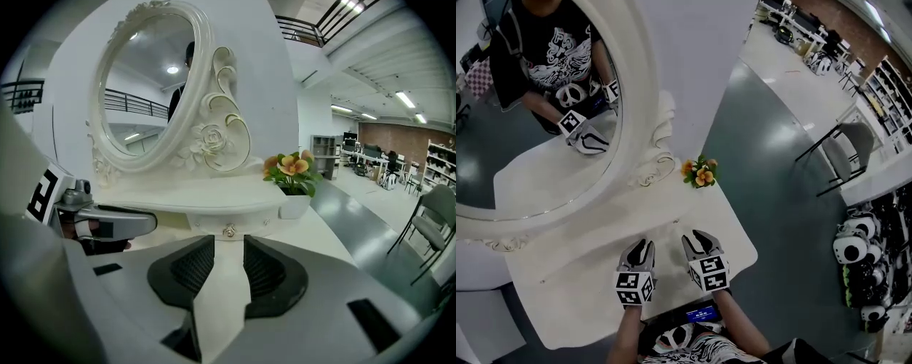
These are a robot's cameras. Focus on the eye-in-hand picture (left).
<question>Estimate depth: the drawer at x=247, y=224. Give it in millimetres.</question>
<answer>173 mm, roughly.</answer>
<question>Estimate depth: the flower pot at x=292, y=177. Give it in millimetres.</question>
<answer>183 mm, roughly.</answer>
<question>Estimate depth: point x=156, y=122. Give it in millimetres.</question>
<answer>3564 mm, roughly.</answer>
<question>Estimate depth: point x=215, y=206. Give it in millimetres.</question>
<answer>152 mm, roughly.</answer>
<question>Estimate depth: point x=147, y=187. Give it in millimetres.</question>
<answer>284 mm, roughly.</answer>
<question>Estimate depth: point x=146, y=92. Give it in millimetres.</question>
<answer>2682 mm, roughly.</answer>
